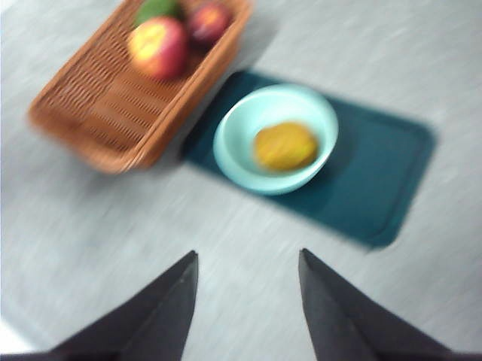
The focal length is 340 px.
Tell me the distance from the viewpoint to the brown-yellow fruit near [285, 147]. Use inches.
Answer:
About 13.7 inches
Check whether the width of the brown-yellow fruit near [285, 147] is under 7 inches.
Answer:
Yes
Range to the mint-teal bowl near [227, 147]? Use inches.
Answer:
About 14.4 inches
